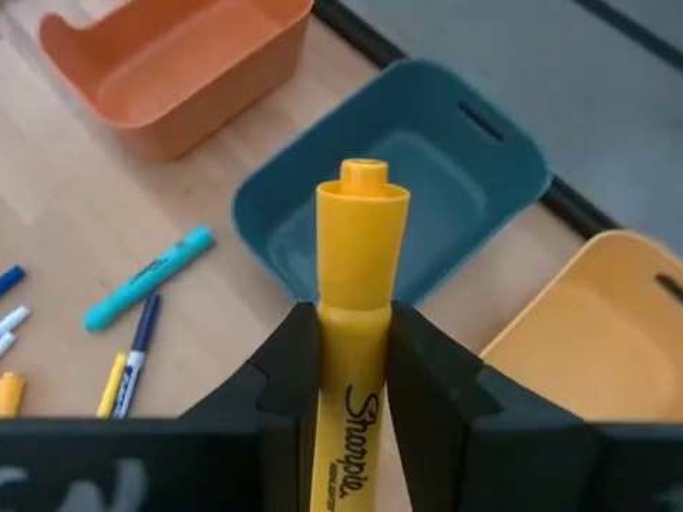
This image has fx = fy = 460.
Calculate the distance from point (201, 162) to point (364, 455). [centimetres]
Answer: 35.2 cm
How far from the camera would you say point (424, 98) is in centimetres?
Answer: 38.2 cm
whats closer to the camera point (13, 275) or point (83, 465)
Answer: Point (83, 465)
